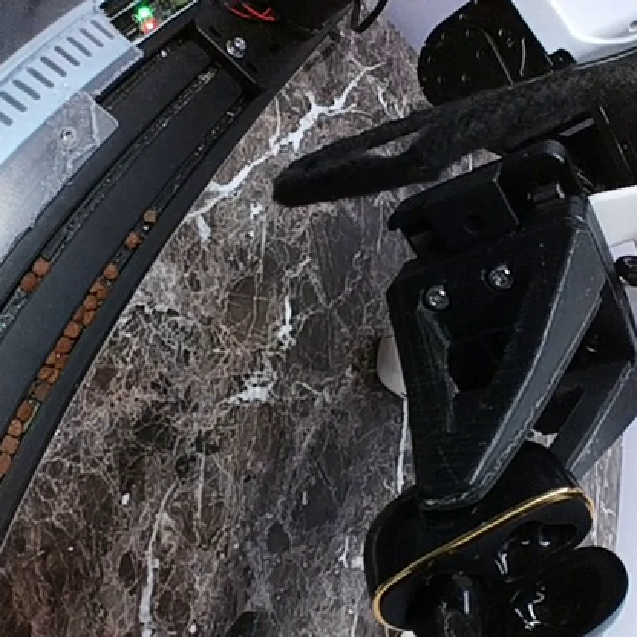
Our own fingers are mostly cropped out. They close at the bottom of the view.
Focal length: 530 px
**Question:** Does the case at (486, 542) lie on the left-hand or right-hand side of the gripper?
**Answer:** Right.

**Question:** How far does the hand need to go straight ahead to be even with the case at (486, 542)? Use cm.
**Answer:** About 1.3 centimeters.

